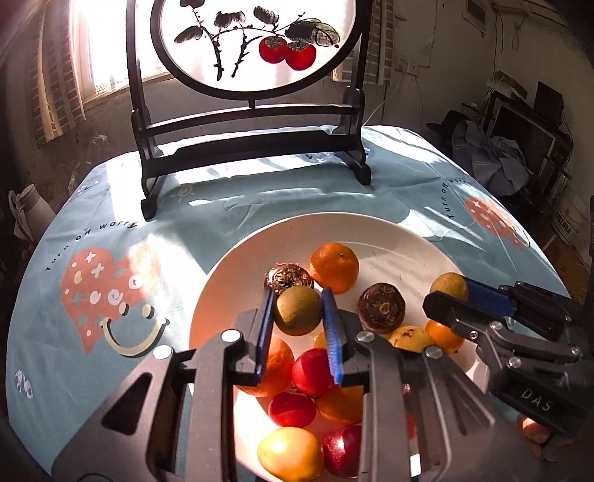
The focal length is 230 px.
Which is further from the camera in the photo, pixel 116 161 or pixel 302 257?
pixel 116 161

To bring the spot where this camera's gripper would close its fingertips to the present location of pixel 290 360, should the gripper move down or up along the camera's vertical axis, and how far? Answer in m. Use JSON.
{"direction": "down", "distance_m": 0.045}

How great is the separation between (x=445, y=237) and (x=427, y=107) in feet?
3.715

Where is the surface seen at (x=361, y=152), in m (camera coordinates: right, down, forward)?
(0.105, -0.136, 0.349)

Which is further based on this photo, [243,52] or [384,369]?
[243,52]

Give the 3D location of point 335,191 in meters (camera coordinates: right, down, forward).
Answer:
(0.057, -0.066, 0.332)

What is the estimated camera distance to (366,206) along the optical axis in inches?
12.39

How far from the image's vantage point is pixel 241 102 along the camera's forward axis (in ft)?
2.590

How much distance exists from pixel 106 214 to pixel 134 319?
0.210 m

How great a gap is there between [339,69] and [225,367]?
0.850 m

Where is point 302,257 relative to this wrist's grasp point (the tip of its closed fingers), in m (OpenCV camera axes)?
(0.005, -0.013, 0.097)

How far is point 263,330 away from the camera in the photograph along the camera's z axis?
0.085 m

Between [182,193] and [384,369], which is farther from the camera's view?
[182,193]

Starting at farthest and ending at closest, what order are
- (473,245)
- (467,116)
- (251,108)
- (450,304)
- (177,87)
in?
1. (467,116)
2. (177,87)
3. (251,108)
4. (473,245)
5. (450,304)

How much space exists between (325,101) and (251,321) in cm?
102.4

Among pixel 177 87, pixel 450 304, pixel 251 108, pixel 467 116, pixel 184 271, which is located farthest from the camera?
pixel 467 116

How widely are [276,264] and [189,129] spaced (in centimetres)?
85.5

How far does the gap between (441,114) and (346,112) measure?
3.688 ft

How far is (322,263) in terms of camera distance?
0.190 m

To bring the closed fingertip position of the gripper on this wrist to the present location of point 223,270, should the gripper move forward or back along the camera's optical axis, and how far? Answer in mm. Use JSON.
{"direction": "forward", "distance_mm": 56}

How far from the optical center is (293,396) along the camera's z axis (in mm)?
120

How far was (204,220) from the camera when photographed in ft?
0.869

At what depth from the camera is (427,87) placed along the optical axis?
89.4cm

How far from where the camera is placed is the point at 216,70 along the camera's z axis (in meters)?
0.248

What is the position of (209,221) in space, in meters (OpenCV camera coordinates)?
(-0.107, -0.016, 0.263)

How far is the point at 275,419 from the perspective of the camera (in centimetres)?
10.9

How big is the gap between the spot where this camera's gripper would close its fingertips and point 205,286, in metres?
0.083
